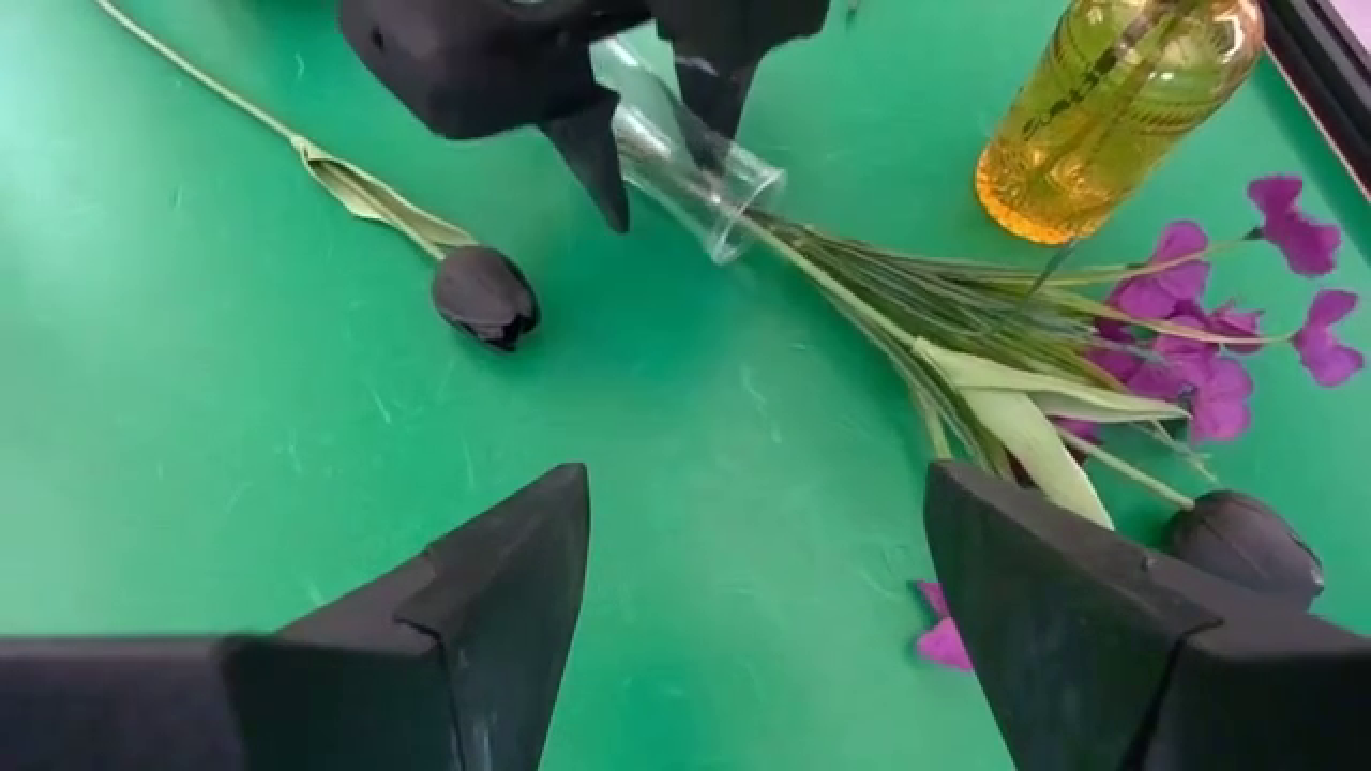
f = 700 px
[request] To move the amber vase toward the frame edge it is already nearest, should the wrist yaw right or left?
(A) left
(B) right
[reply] A
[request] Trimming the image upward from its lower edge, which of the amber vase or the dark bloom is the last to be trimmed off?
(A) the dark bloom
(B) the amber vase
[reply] B
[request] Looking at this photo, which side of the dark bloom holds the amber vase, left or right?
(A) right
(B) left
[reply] A
